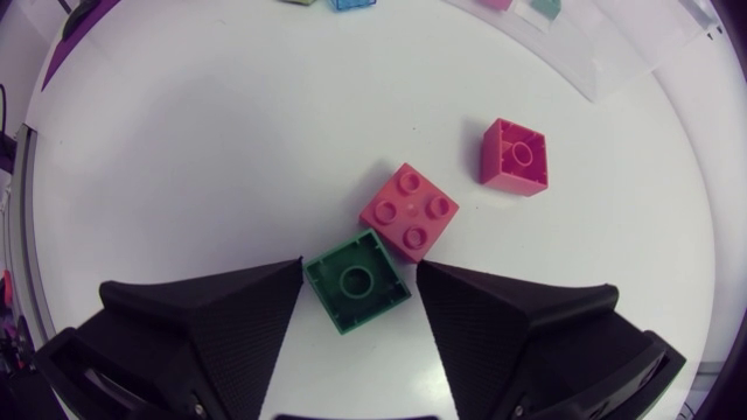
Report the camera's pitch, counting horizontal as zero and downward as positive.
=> 77°.
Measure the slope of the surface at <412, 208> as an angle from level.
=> 0°.
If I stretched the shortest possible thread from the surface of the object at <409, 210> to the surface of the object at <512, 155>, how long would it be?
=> 2.5 centimetres.
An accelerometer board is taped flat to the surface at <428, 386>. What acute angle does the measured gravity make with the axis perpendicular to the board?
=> 0°.
